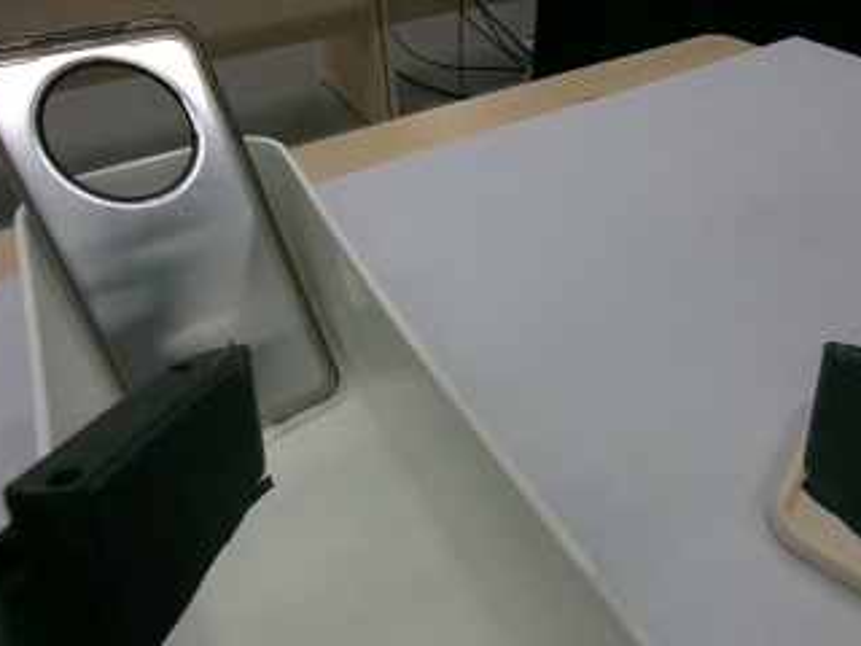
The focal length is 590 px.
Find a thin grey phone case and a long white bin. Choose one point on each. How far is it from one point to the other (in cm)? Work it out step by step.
Thin grey phone case: pixel (170, 259), depth: about 22.9 cm
Long white bin: pixel (402, 545), depth: about 21.7 cm
Gap across the image: about 14.2 cm
Depth gap = 22.9 - 21.7 = 1.2 cm
Total distance = sqrt(gap across the image^2 + depth gap^2) = sqrt(14.2^2 + 1.2^2) = 14.3 cm
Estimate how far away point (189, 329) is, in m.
0.233
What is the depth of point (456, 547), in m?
0.211
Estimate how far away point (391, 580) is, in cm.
20.8
